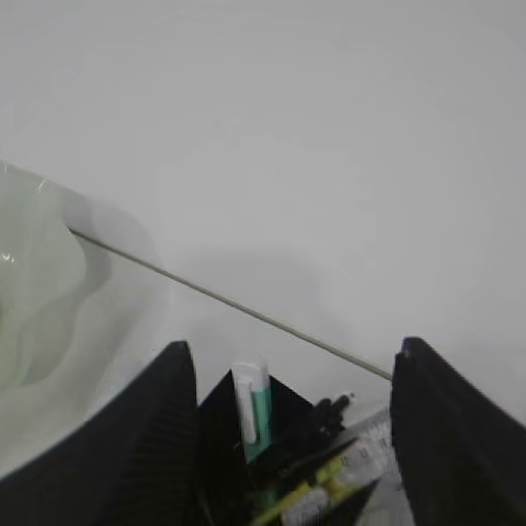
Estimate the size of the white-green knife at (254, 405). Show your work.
Physical span ≈ 3.9 cm
Edge pixels: (248, 364), (262, 451)
Span in the image = √((262 − 248)² + (451 − 364)²) = 88 px
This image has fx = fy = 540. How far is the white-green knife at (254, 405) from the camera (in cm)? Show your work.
Distance from the camera = focal length × physical span / span in the image = 540 × 3.9 / 88 = 23.9 cm
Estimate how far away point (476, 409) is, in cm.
8.8
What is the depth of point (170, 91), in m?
0.517
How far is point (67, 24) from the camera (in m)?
0.583
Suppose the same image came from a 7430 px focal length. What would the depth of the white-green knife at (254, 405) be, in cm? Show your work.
Distance from the camera = focal length × physical span / span in the image = 7430 × 3.9 / 88 = 329.3 cm
